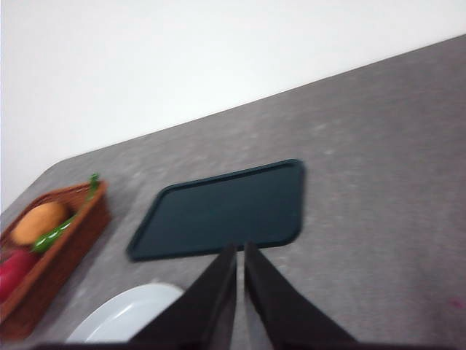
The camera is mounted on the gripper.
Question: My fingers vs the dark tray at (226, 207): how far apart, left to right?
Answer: 0.018 m to the left

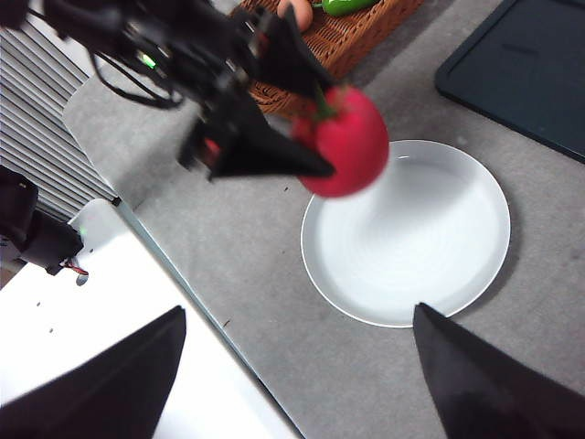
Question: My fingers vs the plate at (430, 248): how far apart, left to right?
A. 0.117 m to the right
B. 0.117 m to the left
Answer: A.

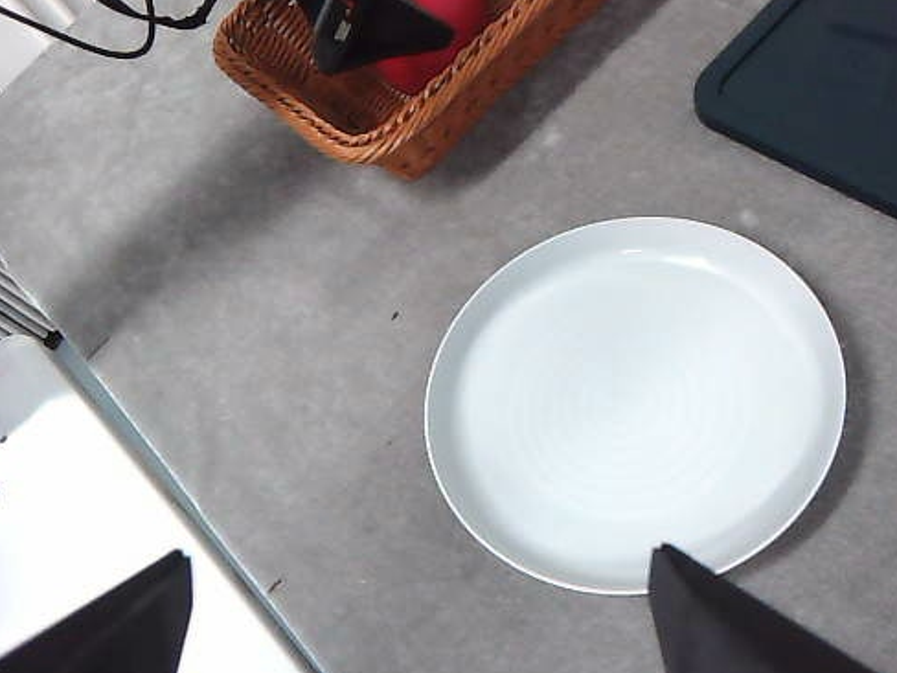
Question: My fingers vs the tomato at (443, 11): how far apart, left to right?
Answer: 0.012 m to the right

